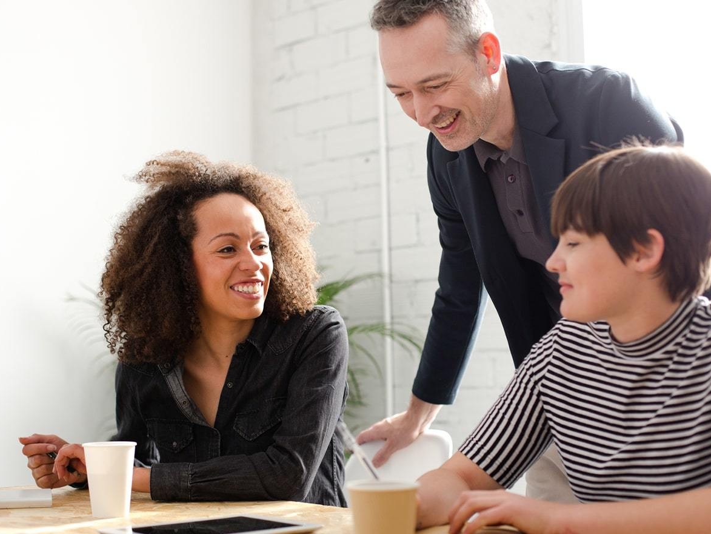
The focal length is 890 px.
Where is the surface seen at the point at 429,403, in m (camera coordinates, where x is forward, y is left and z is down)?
(1.92, -0.16, 0.29)

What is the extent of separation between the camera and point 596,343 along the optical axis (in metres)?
1.20

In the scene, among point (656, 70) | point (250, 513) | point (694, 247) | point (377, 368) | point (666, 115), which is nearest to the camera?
point (694, 247)

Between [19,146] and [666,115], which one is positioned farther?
[19,146]

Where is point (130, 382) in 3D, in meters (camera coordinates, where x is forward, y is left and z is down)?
(1.87, 0.47, 0.24)

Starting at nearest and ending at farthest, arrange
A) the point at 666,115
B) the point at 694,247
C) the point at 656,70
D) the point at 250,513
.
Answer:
1. the point at 694,247
2. the point at 250,513
3. the point at 666,115
4. the point at 656,70

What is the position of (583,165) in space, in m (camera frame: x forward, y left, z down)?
(1.16, -0.30, -0.13)

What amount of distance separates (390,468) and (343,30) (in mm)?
2335

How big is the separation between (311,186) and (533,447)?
8.52ft

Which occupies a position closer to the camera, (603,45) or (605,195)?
(605,195)

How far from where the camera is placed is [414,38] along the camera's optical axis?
168cm

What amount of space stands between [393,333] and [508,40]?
3.77 ft

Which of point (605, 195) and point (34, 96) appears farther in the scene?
point (34, 96)

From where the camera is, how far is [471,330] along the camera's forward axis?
2049mm

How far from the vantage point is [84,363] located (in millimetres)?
3164

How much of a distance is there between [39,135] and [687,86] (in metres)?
2.15

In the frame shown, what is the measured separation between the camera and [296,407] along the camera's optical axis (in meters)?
1.70

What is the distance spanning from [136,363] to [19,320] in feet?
4.19

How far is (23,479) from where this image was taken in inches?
117

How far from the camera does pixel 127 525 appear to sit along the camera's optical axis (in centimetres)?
123

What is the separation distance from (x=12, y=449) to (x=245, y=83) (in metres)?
1.88

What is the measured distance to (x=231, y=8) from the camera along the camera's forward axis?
3957 mm

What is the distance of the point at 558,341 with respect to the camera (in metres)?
1.25
